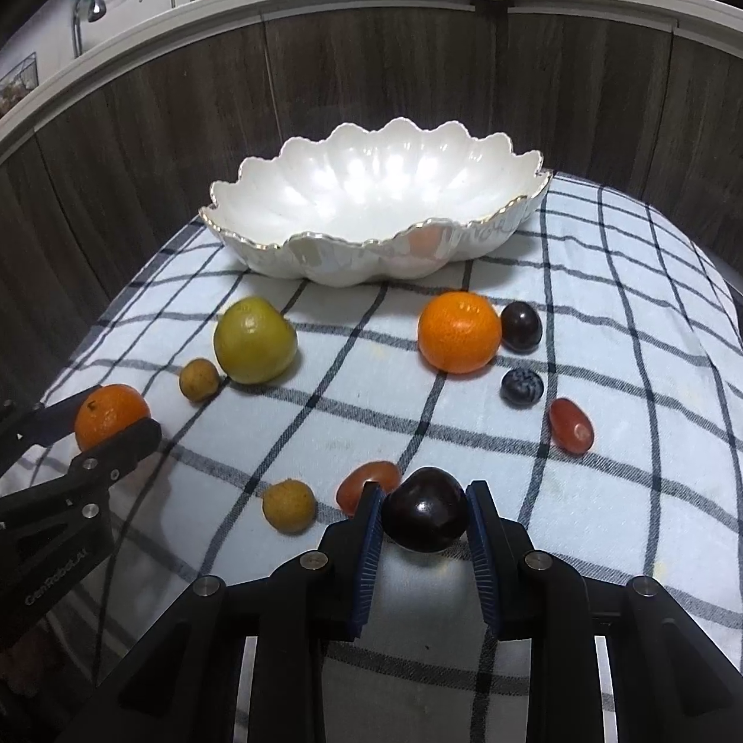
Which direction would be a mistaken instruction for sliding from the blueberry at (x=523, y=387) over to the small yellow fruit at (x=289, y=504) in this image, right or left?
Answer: right
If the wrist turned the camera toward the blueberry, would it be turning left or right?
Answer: right
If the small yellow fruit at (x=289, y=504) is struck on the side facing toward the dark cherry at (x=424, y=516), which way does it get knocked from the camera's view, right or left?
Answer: left
